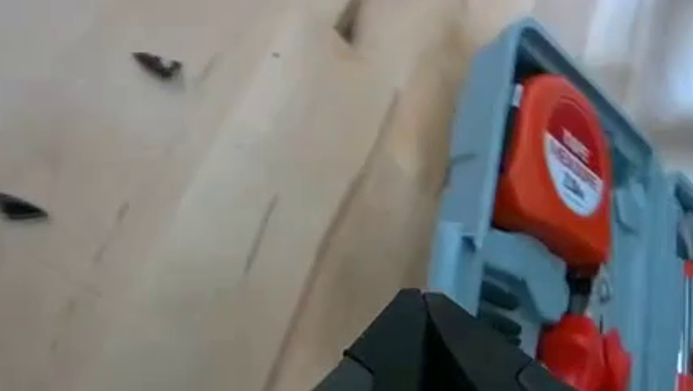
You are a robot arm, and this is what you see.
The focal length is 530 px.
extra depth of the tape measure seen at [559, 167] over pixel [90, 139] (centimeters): 7.0
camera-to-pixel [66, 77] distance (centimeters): 11.1
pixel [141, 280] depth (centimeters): 11.5
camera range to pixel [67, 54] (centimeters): 11.2
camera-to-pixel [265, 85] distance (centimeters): 14.0
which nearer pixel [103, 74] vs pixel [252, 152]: pixel [103, 74]
